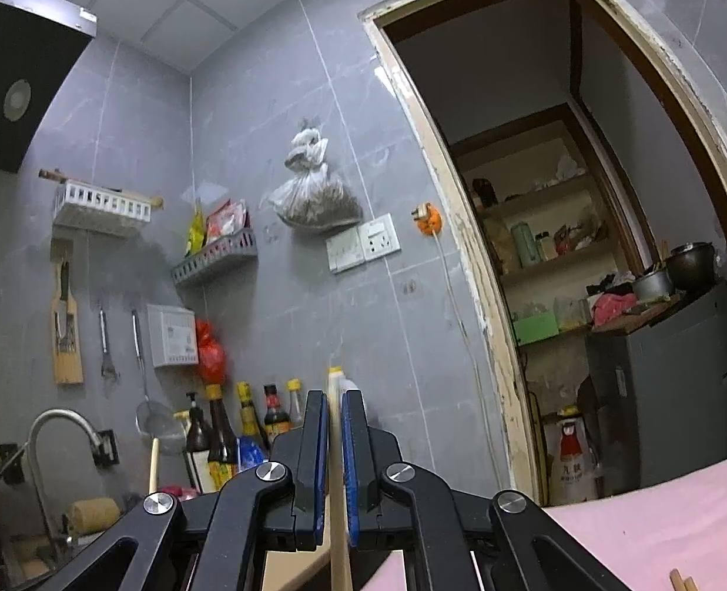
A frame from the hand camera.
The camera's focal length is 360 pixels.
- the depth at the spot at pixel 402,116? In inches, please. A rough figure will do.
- 32 inches.
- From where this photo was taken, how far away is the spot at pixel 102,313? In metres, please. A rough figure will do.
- 0.70 metres.
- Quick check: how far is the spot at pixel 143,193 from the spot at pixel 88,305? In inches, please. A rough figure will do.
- 16 inches.
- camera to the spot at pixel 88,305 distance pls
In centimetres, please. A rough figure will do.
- 67 centimetres.
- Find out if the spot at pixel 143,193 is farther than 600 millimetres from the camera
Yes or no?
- Yes.
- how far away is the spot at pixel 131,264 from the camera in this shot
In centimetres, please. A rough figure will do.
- 82 centimetres.
